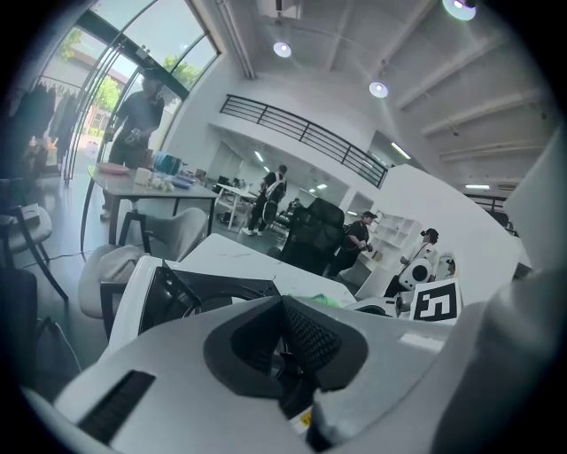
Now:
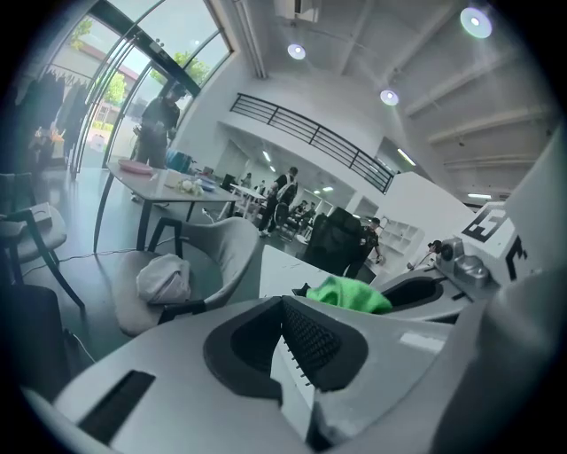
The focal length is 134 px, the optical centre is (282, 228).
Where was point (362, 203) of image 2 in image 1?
[357, 199]
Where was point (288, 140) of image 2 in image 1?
[278, 138]
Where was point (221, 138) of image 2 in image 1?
[213, 140]
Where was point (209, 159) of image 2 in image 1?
[201, 161]
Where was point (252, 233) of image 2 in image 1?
[201, 221]
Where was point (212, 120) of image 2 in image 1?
[201, 122]
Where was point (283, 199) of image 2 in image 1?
[271, 197]
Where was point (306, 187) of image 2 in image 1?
[301, 186]
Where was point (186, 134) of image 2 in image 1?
[176, 137]
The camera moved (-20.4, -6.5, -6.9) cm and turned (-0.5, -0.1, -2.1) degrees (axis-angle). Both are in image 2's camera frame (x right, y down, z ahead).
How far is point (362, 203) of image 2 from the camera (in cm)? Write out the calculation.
Same point in image 1: (357, 199)
Lens distortion: too large to triangulate
Estimated depth ~ 413.3 cm
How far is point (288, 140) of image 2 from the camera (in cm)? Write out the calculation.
Same point in image 1: (278, 138)
Lens distortion: too large to triangulate
Estimated depth ~ 368.4 cm
